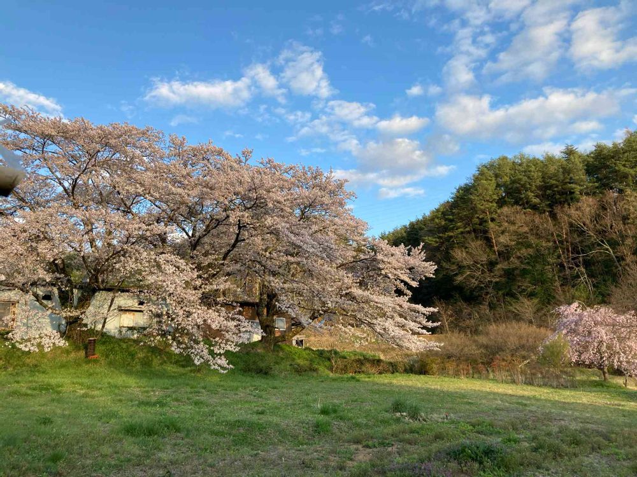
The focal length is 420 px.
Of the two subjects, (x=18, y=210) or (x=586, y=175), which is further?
(x=586, y=175)

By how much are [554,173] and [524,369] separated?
25214 millimetres

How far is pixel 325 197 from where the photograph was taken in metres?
18.3

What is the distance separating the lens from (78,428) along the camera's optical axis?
6.88 metres

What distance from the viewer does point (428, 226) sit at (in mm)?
51531

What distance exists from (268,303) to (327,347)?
11.2m

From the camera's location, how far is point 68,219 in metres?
14.3

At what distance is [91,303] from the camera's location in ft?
63.4

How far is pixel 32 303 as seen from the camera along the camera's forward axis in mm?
20062

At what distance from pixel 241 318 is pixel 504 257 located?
3114cm

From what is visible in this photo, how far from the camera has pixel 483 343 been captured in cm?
2544

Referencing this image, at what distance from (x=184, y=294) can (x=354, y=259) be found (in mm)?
8274

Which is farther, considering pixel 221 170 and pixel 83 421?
pixel 221 170

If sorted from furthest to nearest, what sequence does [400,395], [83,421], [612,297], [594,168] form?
1. [594,168]
2. [612,297]
3. [400,395]
4. [83,421]

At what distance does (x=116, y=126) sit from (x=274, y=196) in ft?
21.4

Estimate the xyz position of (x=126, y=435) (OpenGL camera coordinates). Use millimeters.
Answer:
(-3013, -3092, -6621)

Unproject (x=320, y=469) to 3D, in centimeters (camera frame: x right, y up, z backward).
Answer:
(2, -293, -534)

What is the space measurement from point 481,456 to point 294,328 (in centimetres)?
1647

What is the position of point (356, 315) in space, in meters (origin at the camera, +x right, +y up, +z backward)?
(1.75, -3.53, -19.44)

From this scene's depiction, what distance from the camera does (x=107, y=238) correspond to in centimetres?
1470

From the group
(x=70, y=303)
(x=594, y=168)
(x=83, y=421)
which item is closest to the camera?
(x=83, y=421)

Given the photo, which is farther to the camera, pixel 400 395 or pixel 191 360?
pixel 191 360

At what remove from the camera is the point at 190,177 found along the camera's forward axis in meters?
17.0
